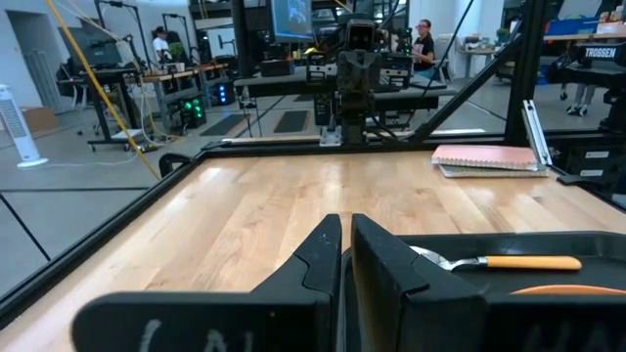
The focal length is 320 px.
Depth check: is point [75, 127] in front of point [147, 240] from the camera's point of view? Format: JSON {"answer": false}
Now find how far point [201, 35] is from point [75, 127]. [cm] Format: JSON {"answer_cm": 258.4}
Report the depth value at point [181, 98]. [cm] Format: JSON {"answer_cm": 478.8}
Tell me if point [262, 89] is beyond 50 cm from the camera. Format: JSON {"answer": true}
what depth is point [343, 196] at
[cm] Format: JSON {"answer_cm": 54.2}
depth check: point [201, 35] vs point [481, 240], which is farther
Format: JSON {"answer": "point [201, 35]"}
